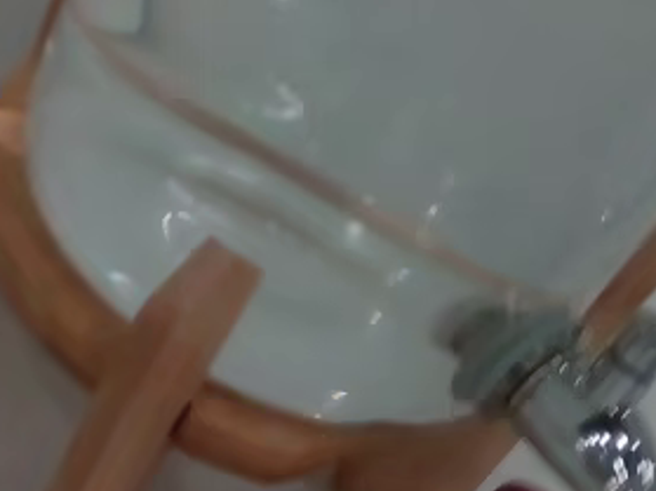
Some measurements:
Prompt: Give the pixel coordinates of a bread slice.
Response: not visible

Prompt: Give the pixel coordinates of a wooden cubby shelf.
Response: not in the image

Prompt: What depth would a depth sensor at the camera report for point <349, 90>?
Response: 29.1 cm

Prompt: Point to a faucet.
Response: <600, 435>

